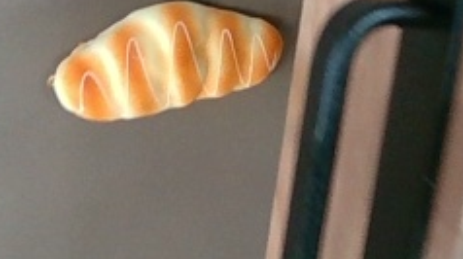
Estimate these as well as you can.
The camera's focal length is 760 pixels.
If the striped orange bread-shaped toy tows the long black bar handle behind it, which way is the pair heading in the image, left or right?
Left
If the long black bar handle and the striped orange bread-shaped toy got mixed up and traded places, where would the long black bar handle sit relative to the striped orange bread-shaped toy afterward, left or right?
Left
Suppose a leash fixed at the camera lets a toy go as far as the striped orange bread-shaped toy at most. Could the toy get to the long black bar handle?
Yes
Suppose a depth sensor's output is colored so far things are bright and near things are dark. Which of the striped orange bread-shaped toy or the long black bar handle shows up brighter?
The striped orange bread-shaped toy
Cropping slivers off the image's lower edge, which object is lost sooner, the long black bar handle or the striped orange bread-shaped toy?
The long black bar handle
